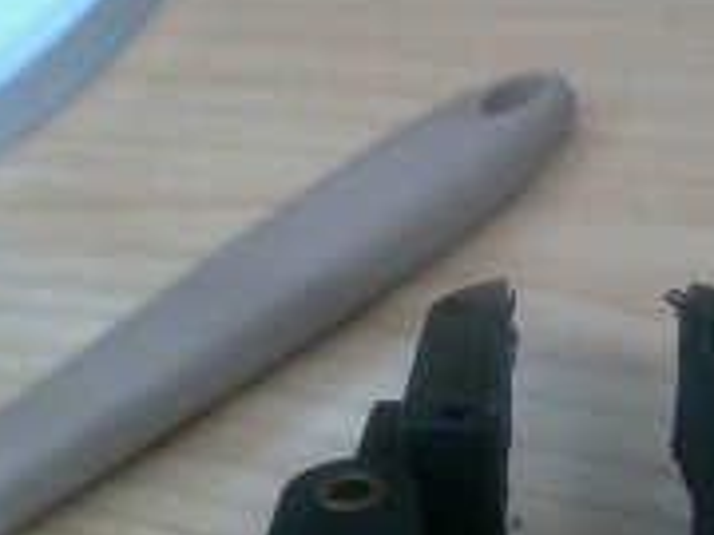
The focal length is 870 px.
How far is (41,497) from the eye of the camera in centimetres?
14.1

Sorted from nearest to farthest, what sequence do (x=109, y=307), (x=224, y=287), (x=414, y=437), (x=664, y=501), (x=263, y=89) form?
(x=414, y=437) → (x=664, y=501) → (x=224, y=287) → (x=109, y=307) → (x=263, y=89)

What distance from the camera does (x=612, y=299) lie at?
14.6 centimetres

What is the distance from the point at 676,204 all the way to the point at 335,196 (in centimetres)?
6.3

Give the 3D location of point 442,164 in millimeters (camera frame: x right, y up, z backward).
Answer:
(15, 18, -150)

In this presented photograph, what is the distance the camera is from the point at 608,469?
0.422 feet

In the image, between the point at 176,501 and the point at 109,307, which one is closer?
the point at 176,501

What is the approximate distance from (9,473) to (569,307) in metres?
0.092

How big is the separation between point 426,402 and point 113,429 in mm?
79

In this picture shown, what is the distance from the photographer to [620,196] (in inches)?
6.23

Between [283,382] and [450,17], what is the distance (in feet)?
0.313

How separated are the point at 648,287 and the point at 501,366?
73 mm

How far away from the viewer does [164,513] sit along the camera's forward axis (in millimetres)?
143

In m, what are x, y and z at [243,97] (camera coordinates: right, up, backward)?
(-0.023, 0.037, -0.197)

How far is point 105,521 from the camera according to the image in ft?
0.474

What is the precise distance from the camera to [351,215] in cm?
14.8

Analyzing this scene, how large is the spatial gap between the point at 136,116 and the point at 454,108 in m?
0.078

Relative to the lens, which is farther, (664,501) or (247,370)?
(247,370)

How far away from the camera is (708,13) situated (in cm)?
18.1

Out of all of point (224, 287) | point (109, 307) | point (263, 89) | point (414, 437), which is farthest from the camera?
point (263, 89)

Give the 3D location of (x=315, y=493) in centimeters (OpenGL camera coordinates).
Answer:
(-0.3, -1.8, -7.1)

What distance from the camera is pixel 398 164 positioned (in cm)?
15.1

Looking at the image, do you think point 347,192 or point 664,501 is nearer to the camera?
point 664,501
